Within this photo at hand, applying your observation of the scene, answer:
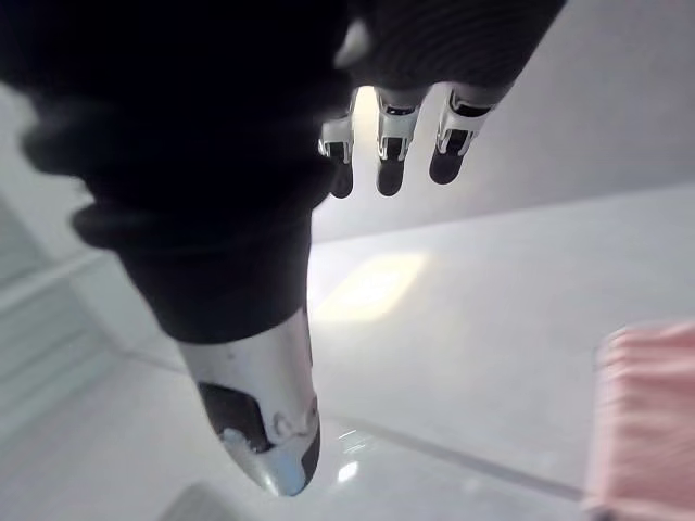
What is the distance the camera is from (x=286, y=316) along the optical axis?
70 millimetres

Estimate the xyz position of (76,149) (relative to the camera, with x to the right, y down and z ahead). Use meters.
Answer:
(-0.036, -0.017, 0.045)

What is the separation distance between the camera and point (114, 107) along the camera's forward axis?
0.137 feet

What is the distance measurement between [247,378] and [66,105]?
0.183ft

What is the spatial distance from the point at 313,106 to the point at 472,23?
0.121 feet

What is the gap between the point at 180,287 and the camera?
58mm

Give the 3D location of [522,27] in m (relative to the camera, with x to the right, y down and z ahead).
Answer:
(0.034, -0.045, 0.060)

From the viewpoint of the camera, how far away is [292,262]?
0.213 feet

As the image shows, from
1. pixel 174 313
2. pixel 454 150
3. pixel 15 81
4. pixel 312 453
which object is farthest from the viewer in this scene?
pixel 454 150

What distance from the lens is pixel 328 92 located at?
0.169 ft

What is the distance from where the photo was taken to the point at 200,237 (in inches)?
2.07

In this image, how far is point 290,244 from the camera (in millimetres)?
62

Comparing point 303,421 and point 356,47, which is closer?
point 356,47

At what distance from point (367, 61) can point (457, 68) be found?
0.063 feet

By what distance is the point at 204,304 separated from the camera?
0.200 ft

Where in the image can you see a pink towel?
(640,424)

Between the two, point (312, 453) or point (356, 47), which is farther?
point (312, 453)
